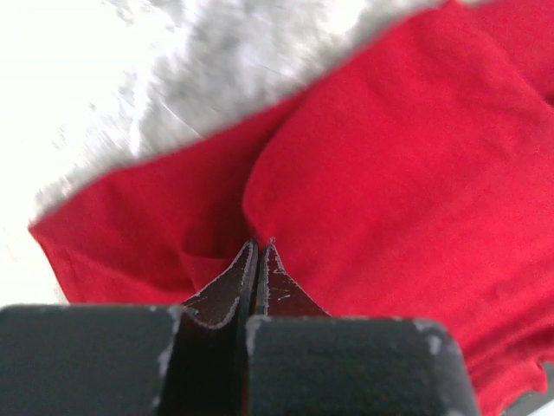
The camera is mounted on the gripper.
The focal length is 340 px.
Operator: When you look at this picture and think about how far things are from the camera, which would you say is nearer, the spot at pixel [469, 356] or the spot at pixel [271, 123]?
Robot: spot at pixel [271, 123]
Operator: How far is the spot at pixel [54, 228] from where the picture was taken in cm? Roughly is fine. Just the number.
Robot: 15
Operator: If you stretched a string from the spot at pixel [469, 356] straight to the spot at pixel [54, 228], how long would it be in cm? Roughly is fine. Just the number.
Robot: 34
